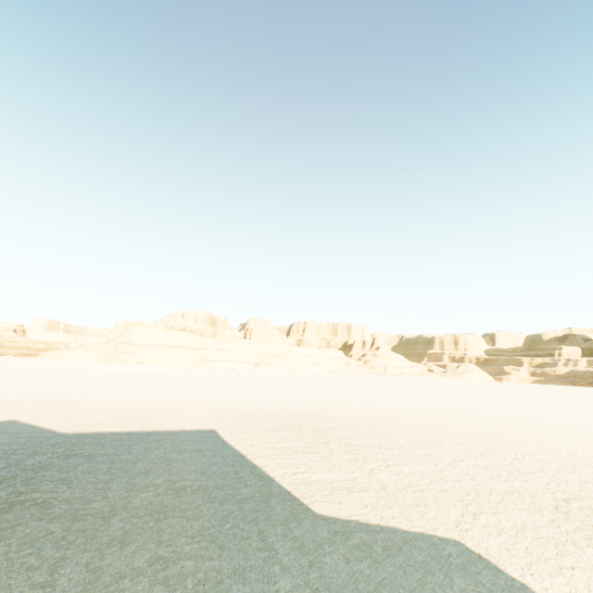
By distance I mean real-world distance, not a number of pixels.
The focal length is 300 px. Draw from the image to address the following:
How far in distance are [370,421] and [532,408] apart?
78.2 ft

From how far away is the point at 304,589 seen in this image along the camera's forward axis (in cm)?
498

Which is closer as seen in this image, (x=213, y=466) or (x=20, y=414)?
(x=213, y=466)

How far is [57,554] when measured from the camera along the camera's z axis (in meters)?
5.52

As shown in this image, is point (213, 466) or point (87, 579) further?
point (213, 466)

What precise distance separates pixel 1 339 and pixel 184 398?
77285 mm

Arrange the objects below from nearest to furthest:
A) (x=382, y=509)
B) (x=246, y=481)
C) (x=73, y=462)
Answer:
(x=382, y=509), (x=246, y=481), (x=73, y=462)

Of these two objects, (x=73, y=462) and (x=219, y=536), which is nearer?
(x=219, y=536)

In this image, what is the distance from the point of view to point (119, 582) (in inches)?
194

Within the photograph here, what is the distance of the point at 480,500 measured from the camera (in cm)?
871

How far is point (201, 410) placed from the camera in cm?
2031

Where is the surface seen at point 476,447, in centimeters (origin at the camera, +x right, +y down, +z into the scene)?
(883, 742, 1453)

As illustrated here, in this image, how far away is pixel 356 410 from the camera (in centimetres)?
2423

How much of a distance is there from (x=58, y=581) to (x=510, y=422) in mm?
27130

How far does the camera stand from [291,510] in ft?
24.9

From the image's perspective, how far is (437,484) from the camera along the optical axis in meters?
9.78

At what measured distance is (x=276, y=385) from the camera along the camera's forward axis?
41812 millimetres

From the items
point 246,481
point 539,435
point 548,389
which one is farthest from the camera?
point 548,389

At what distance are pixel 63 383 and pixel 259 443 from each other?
29983 mm

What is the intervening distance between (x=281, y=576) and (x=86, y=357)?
3194 inches

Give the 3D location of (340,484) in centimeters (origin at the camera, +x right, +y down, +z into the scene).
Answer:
(139, 593, 938)

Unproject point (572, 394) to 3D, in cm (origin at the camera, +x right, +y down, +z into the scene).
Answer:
(5311, 1883, 5712)

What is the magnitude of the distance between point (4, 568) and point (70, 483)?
367 centimetres
